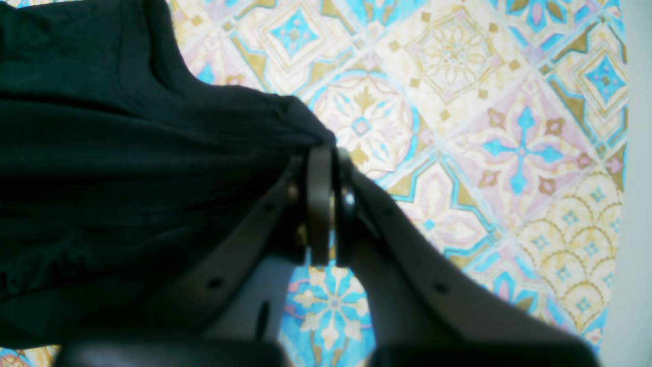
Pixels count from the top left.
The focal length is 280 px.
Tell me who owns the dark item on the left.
The photo doesn't show who owns it, so I can't tell.

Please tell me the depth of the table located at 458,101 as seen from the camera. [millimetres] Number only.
215

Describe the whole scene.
A dark, crumpled piece of cloth lies across a surface covered in a colourful pattern of floral and geometric tiles. Black gripper fingers, blurry because they're close to the camera, reach in from the bottom and meet near the edge of the cloth. A plain pale strip runs along the right side.

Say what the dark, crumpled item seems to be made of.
It seems to be made of soft fabric.

